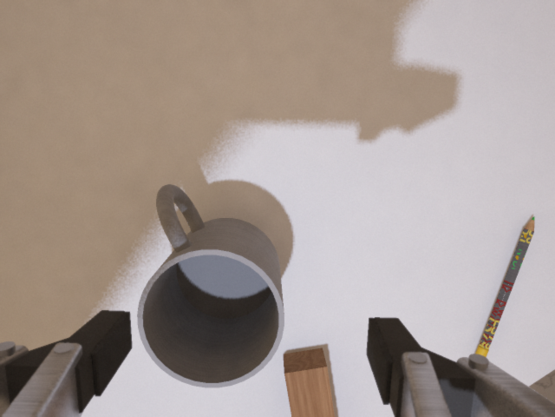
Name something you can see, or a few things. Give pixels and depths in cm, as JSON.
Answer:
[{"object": "mug", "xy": [212, 298], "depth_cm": 31.8}, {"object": "block", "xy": [308, 384], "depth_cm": 30.6}, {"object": "pencil", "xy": [506, 288], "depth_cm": 31.8}]

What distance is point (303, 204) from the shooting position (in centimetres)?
31.2

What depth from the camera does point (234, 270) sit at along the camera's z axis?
0.315m

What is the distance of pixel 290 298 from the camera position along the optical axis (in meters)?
0.324

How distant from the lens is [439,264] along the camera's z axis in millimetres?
322

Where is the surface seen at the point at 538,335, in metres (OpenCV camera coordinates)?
(0.207, 0.100, 0.333)

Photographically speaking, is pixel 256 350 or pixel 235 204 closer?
pixel 256 350

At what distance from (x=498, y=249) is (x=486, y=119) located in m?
0.098

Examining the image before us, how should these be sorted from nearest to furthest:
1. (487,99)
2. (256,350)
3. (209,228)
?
(256,350) → (209,228) → (487,99)

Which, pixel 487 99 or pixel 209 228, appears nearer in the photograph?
pixel 209 228

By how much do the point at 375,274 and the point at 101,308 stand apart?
212 millimetres

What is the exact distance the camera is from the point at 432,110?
0.993 ft

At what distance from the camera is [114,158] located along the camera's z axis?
11.94 inches

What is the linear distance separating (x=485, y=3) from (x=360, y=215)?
17.0cm

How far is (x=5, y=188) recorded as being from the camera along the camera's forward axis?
1.001ft

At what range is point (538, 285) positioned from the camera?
0.326 m

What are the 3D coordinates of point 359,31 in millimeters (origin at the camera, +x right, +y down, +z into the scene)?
(57, -122, 293)

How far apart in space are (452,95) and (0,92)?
318 mm
